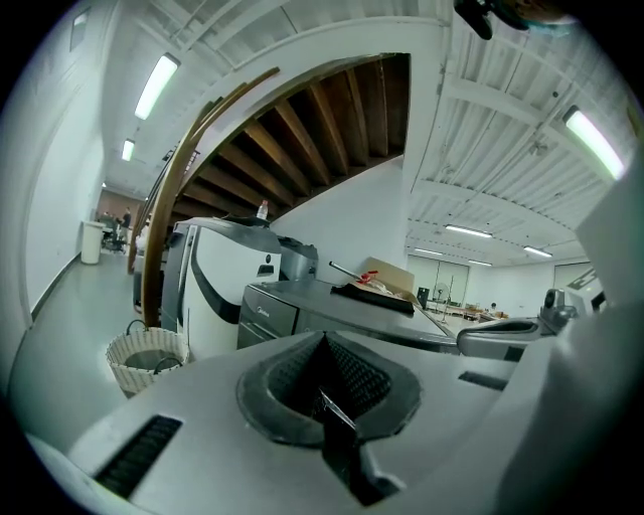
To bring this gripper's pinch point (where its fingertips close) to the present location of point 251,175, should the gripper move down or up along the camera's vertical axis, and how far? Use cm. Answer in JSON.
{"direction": "up", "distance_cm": 81.4}

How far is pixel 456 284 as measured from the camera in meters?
5.082

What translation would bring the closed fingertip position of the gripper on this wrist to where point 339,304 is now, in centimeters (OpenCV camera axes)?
(4.3, 9.1, 34.1)

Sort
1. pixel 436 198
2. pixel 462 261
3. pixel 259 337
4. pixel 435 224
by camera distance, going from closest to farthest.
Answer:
pixel 259 337 → pixel 436 198 → pixel 435 224 → pixel 462 261

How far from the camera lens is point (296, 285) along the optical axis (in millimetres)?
617

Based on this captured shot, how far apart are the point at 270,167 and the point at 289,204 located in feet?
2.038

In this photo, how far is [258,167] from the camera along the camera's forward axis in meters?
1.276

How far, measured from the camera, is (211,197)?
1306 mm

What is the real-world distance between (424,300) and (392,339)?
22.785 ft

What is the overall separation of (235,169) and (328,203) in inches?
43.95

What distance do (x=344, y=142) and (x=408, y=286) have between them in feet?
5.476

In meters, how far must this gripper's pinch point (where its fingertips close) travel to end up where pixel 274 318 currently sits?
0.310

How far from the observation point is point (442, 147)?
121.4cm

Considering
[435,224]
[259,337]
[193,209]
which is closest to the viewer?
[259,337]

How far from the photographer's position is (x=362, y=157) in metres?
1.543

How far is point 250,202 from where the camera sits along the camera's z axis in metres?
1.594

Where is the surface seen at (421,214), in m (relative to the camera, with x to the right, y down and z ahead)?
(2.398, -1.036, 3.271)

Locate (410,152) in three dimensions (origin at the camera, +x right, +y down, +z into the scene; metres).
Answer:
(0.979, -1.179, 1.372)

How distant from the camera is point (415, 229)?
4228 mm

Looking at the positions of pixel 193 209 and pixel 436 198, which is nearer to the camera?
pixel 193 209

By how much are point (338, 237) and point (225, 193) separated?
1375 millimetres

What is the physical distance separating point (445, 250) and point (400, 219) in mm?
4773

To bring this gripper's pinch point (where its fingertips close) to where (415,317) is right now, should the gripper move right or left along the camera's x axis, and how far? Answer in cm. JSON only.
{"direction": "right", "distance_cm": 29.2}

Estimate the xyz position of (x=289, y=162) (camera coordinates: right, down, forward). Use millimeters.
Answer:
(-337, -953, 1366)

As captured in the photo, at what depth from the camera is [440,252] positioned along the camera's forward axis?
16.066ft
